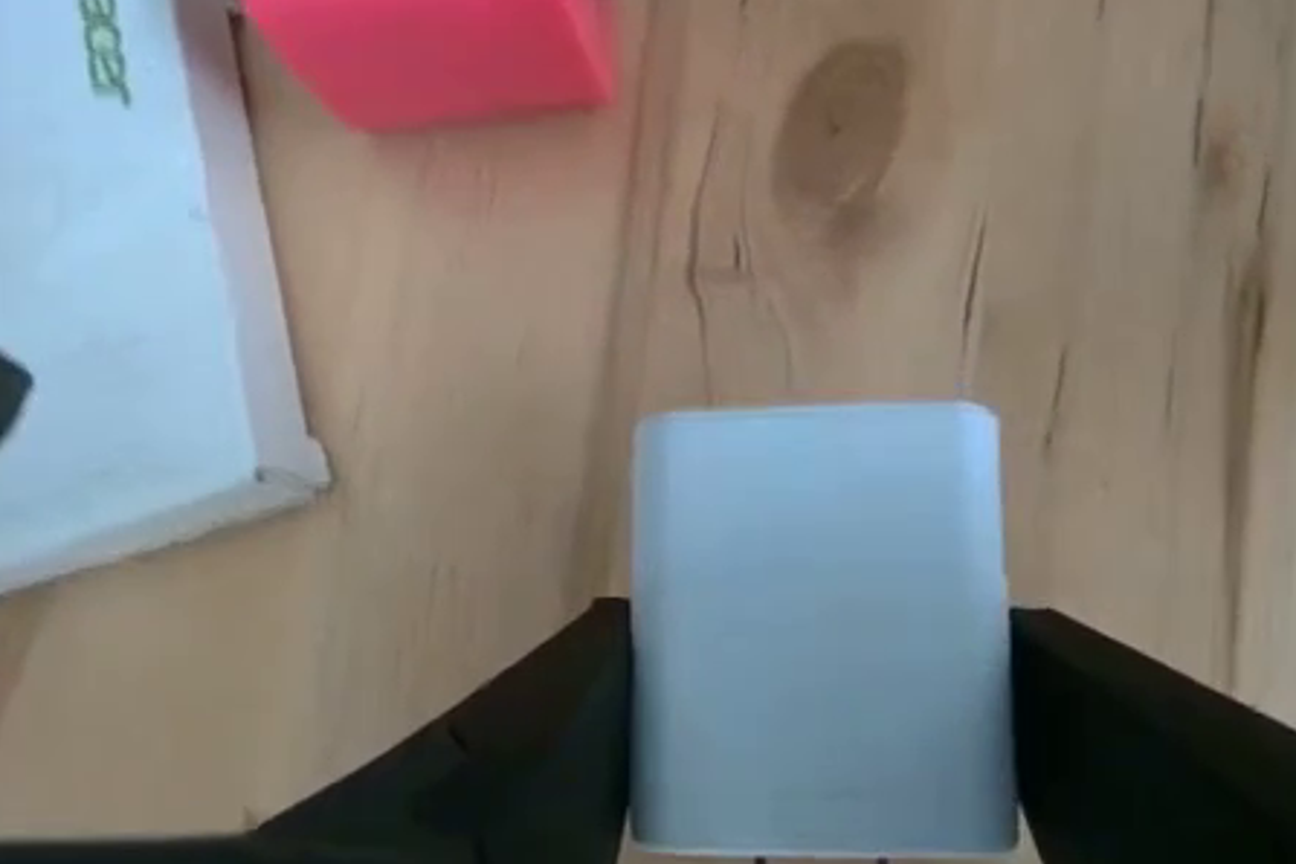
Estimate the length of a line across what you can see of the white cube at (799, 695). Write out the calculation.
Actual span: about 3.7 cm
Edges: (633, 695), (1010, 695)
Apparent span = 1010 - 633 = 377 px
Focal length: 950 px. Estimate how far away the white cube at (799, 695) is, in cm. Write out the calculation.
Distance from the camera = focal length * actual span / apparent span = 950 * 3.7 / 377 = 9.3 cm
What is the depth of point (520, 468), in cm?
12.5
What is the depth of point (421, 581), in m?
0.123
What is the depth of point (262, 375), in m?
0.120
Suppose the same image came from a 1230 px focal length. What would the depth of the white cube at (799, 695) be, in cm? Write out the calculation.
Distance from the camera = focal length * actual span / apparent span = 1230 * 3.7 / 377 = 12.1 cm
